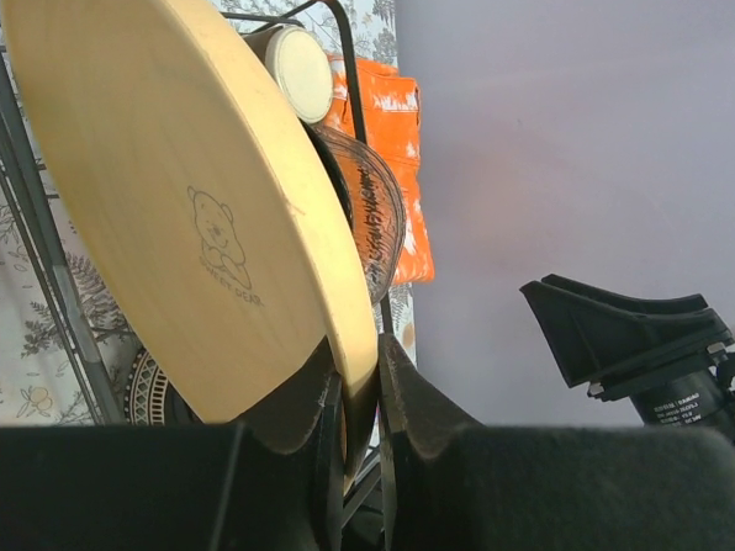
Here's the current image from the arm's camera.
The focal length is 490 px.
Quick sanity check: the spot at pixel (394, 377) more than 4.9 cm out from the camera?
Yes
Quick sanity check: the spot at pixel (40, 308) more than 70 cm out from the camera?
No
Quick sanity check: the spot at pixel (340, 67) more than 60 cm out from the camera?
No
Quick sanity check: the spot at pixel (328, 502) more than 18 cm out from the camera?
No
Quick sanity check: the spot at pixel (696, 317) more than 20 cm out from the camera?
Yes
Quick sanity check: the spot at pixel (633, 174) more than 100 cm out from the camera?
No
